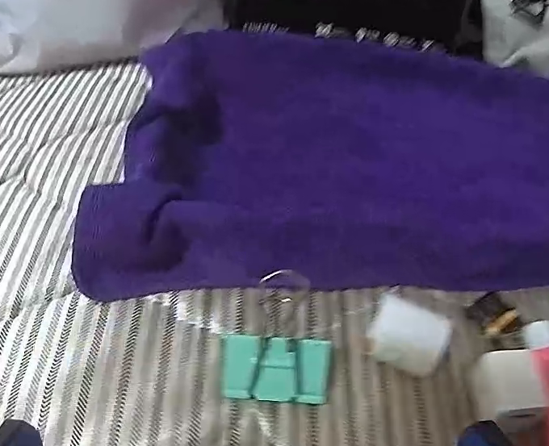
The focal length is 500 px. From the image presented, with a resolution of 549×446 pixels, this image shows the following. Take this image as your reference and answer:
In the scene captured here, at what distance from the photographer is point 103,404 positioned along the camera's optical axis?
0.589ft

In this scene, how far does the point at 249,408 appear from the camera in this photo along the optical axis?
0.185 m

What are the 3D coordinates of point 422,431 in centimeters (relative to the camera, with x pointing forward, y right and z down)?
(18.2, 6.1, 8.3)

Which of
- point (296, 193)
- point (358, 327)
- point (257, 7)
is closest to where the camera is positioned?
point (358, 327)

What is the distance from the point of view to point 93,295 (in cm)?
21.2

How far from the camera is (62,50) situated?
13.95 inches

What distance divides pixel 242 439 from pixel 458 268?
130 mm

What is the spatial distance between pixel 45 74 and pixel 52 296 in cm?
24.8

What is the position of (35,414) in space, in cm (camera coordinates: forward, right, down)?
(17.3, -9.7, 7.5)

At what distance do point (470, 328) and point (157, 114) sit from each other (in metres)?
0.195

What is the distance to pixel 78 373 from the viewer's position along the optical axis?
0.189m

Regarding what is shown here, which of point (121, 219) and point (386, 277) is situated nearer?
point (121, 219)

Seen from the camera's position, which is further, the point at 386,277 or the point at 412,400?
the point at 386,277

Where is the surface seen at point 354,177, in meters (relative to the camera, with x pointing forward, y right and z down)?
(0.289, 0.047, -0.027)

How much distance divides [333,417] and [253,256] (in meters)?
0.079

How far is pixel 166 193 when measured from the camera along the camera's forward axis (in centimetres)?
21.0

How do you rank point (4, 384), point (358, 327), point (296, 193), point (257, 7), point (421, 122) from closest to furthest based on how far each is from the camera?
point (4, 384) < point (358, 327) < point (296, 193) < point (421, 122) < point (257, 7)

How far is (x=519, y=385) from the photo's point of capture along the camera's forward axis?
0.174 m

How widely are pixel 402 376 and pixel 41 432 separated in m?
0.152

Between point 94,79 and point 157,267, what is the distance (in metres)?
0.226

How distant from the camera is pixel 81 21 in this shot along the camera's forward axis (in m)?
0.338

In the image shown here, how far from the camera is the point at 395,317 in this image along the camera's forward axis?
0.629 feet
